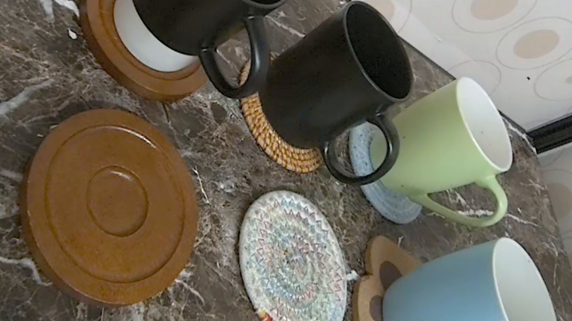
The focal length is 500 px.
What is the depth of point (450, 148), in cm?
42.2
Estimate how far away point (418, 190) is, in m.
0.466
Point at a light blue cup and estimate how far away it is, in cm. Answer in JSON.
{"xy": [470, 307], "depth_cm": 34.6}
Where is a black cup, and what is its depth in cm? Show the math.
Location: (340, 75)
Edges: (302, 38), (396, 159)
Span in the image = √((396 − 302)² + (159 − 38)²) = 153 px
Real span ≈ 11.1 cm
Depth = focal length × real span ÷ span in the image = 500 × 11.1 ÷ 153 = 36.3 cm
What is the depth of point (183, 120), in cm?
36.8
